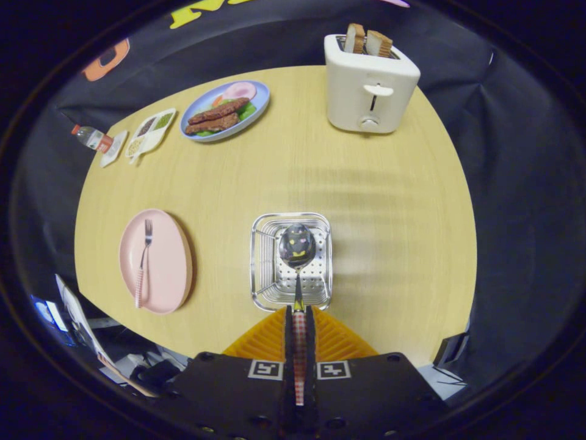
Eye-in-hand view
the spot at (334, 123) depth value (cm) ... 29.6
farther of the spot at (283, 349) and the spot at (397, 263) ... spot at (397, 263)
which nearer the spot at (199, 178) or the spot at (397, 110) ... spot at (397, 110)
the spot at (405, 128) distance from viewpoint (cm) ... 30.0
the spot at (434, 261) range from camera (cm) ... 24.5
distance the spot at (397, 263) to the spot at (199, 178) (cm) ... 37.5
